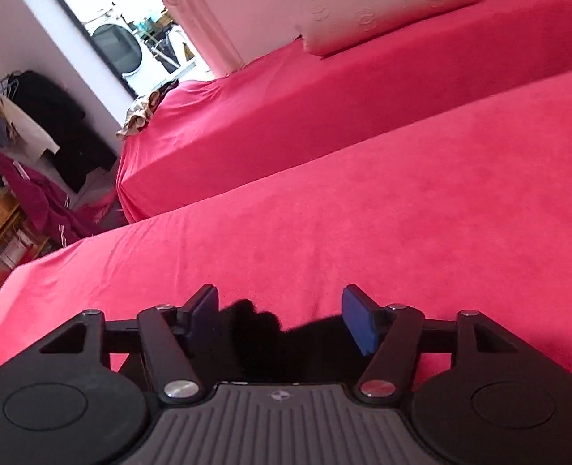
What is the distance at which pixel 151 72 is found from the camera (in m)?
2.367

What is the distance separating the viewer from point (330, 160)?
0.421 metres

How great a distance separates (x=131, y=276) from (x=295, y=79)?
65.1 cm

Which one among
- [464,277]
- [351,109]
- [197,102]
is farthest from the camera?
[197,102]

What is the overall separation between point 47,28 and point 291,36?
1601 mm

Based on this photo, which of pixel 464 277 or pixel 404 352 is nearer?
pixel 404 352

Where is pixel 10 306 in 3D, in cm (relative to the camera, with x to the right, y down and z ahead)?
(-71.9, 20.9, 64.2)

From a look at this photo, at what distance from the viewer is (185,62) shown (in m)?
3.250

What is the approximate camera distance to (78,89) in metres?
1.741

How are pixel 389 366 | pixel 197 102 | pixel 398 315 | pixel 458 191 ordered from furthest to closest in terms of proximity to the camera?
pixel 197 102, pixel 458 191, pixel 398 315, pixel 389 366

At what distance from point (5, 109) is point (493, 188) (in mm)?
2377

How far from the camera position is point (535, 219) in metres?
0.199

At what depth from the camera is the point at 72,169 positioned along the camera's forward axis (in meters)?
1.973

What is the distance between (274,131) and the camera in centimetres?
85.9

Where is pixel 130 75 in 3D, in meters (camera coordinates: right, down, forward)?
(-1.147, -1.145, 2.089)

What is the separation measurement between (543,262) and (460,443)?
0.197m

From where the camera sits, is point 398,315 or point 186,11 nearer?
point 398,315

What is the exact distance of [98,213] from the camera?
2048 mm

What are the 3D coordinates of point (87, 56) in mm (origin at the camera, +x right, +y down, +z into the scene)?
(-1313, -1143, 1701)

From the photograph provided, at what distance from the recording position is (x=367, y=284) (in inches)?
10.45

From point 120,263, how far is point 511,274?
594 millimetres

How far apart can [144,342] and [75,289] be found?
0.697 metres

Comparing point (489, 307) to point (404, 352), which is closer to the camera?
point (404, 352)
